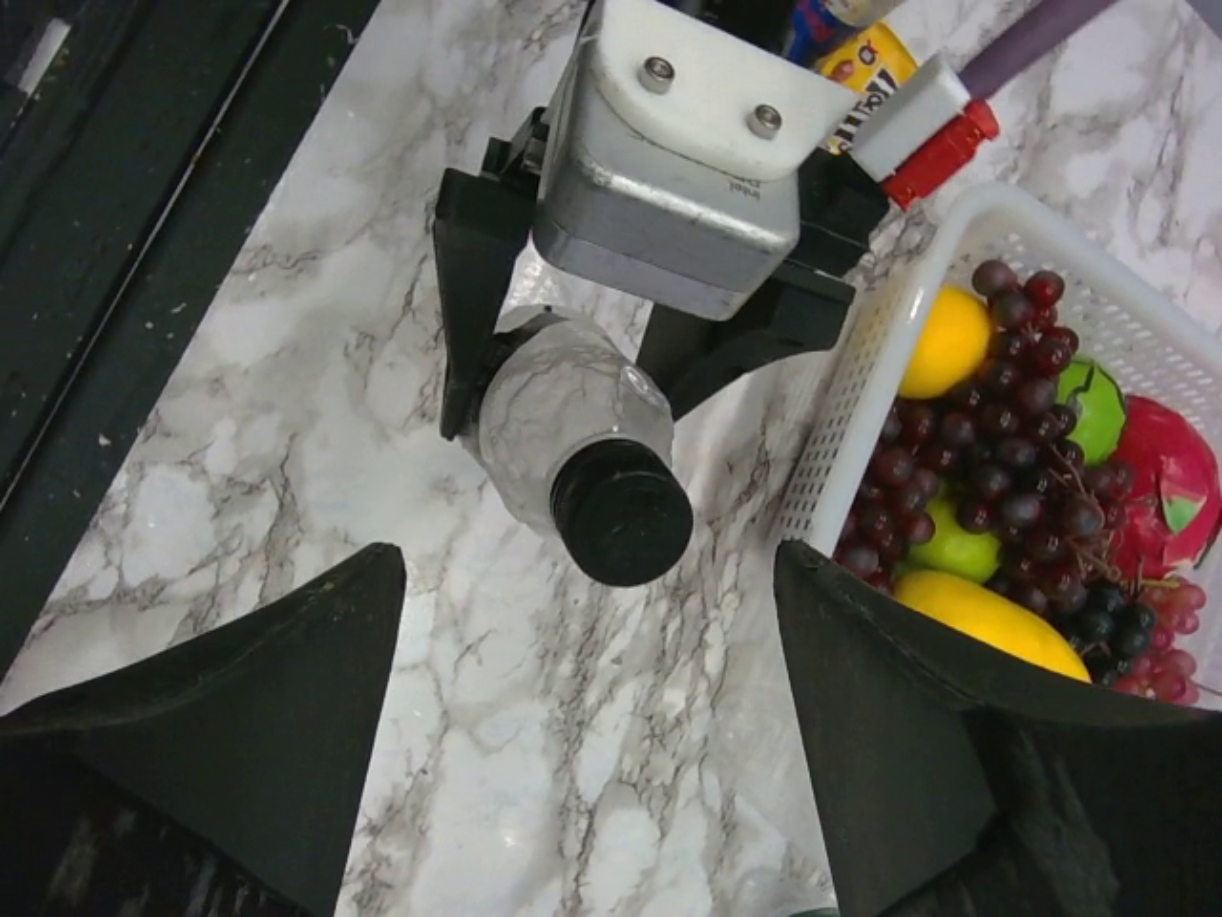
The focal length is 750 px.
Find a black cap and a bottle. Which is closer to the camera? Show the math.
Black cap: pixel (621, 511), depth ≈ 16.3 cm
Bottle: pixel (575, 428), depth ≈ 19.5 cm
Compare the depths: 16.3 < 19.5
Closer: black cap
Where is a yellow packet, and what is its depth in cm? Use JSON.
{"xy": [871, 65], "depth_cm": 44.7}
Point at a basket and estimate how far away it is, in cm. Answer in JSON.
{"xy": [1156, 352], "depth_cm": 44.9}
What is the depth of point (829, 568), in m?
0.125
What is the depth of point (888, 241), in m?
0.482
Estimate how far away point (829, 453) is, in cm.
41.1
